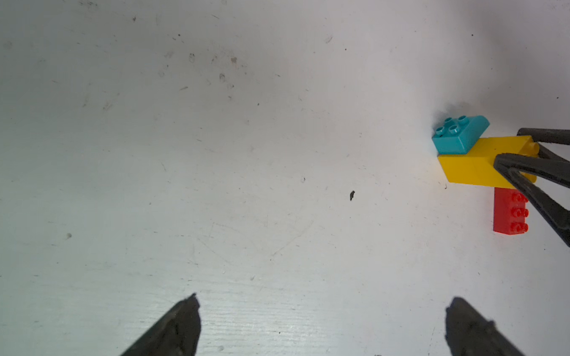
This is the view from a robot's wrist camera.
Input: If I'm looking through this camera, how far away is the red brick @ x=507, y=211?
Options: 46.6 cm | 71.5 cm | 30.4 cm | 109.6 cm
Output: 30.4 cm
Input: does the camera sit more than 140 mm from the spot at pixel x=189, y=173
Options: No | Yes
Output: Yes
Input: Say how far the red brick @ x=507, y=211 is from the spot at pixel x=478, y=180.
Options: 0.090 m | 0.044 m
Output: 0.090 m
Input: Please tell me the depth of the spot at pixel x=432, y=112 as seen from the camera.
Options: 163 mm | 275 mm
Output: 275 mm
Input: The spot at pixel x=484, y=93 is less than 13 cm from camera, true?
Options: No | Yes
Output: No
